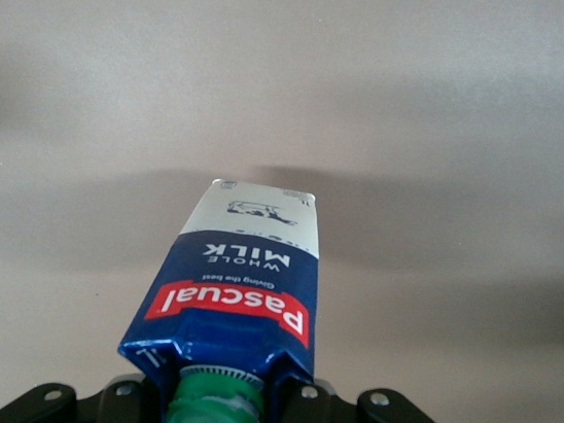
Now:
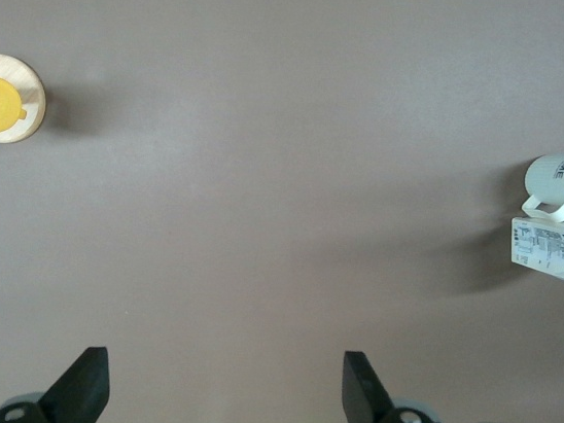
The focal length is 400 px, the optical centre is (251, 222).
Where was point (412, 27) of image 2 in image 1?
[541, 13]
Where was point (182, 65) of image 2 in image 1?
[123, 35]
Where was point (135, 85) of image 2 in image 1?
[42, 62]
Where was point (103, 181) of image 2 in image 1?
out of view
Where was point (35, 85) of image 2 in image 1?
out of view
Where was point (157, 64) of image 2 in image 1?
[81, 28]
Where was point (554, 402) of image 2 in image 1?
out of view
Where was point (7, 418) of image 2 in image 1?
on the gripper
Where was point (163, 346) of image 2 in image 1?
out of view
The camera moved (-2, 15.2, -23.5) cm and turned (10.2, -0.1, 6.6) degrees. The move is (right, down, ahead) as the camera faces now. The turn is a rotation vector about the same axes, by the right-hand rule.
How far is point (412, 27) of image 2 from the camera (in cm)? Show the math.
Same point in image 1: (541, 13)
Lens distortion: small
Corrected for the turn = (541, 13) rotated by (-10.2, 0.1, -6.6) degrees = (499, 68)
Parallax in x = 499 - 412 = 87 px
Pixels from centre = 499 - 251 = 248 px
Depth = (focal length * move right - pixels from centre * move ahead) / parallax = (400 * (-2) - 248 * (-23.5)) / 87 = (-800 - (-5828)) / 87 = 5028 / 87 = 57.8 cm
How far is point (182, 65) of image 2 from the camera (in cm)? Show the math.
Same point in image 1: (123, 35)
Lens distortion: small
Corrected for the turn = (123, 35) rotated by (-10.2, 0.1, -6.6) degrees = (116, 130)
Parallax in x = 116 - 182 = -66 px
Pixels from centre = 116 - 251 = -135 px
Depth = (focal length * move right - pixels from centre * move ahead) / parallax = (400 * (-2) - (-135) * (-23.5)) / (-66) = (-800 - 3172.5) / (-66) = -3972.5 / (-66) = 60.2 cm
